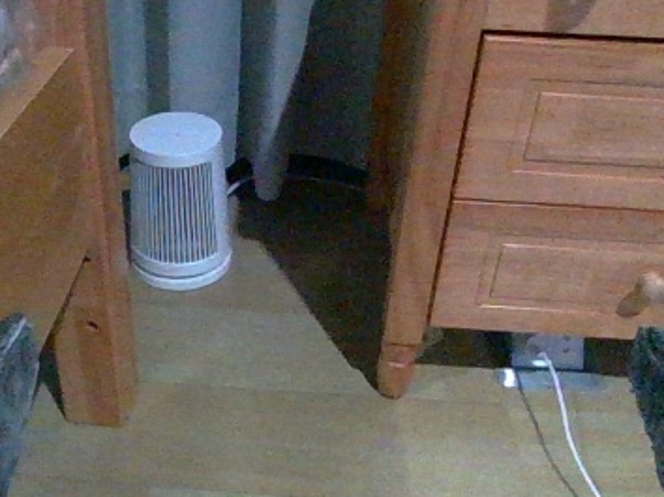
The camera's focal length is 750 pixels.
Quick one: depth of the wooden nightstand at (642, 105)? 23.0 inches
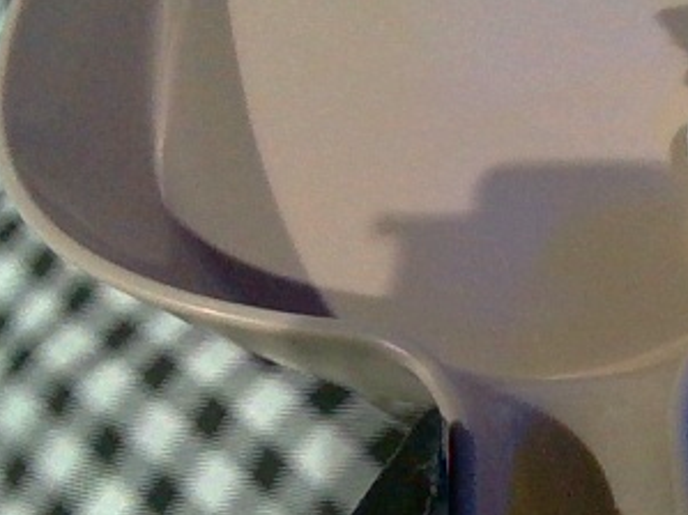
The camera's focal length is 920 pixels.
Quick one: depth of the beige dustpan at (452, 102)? 7.3 inches
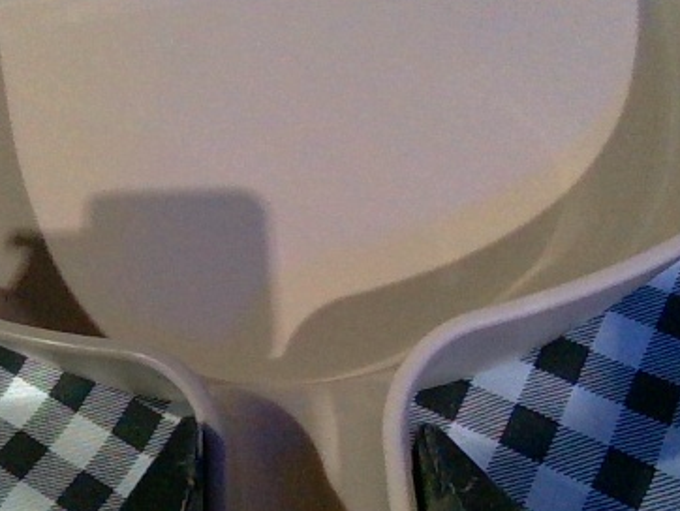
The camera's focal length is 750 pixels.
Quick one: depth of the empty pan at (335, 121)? 7.1 inches
